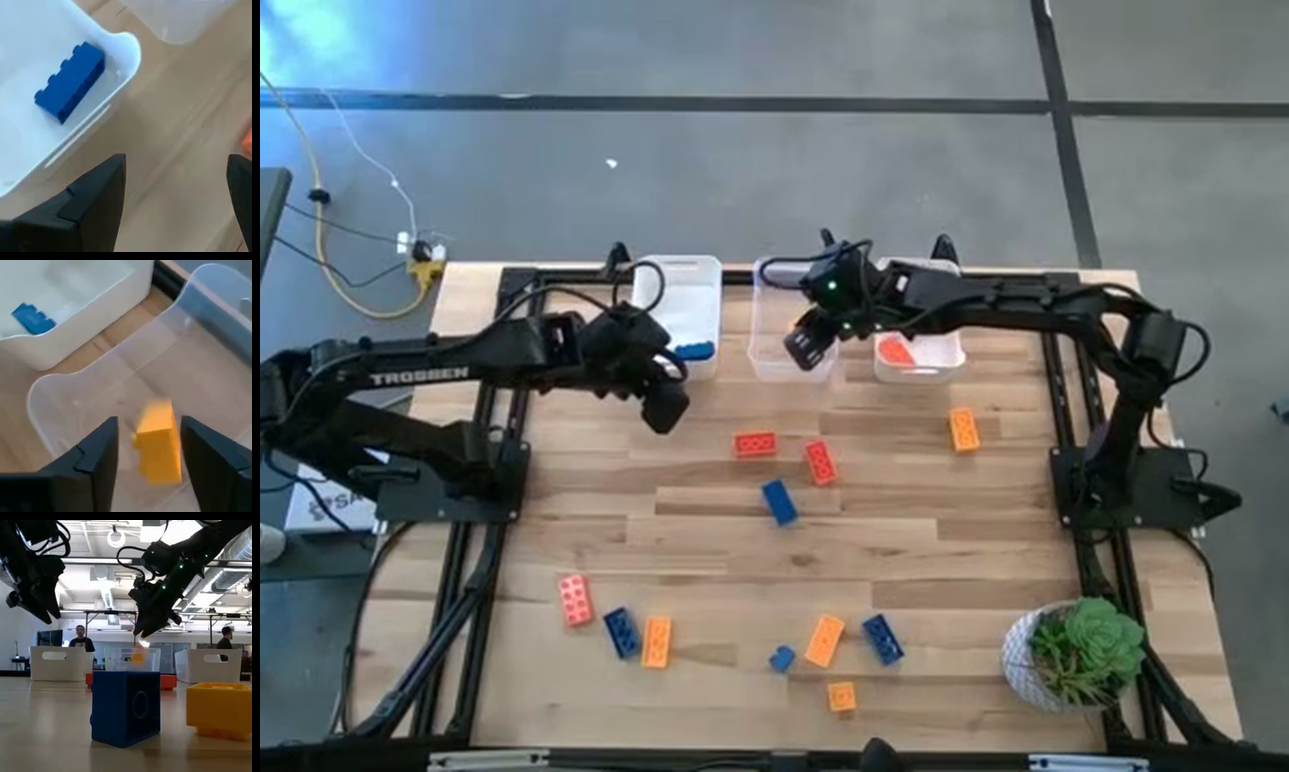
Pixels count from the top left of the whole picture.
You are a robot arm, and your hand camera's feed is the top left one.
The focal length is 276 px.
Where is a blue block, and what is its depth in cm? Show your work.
Pixel: (70, 82)
Opposite edges: (47, 110), (96, 47)
Size in pixels = sqrt((96 - 47)^2 + (110 - 47)^2) = 80 px
True size: about 6.4 cm
Distance = focal length * true size / size in pixels = 276 * 6.4 / 80 = 22.1 cm
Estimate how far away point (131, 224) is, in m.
0.23
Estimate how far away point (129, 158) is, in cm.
23.8
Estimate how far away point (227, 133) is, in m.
0.26
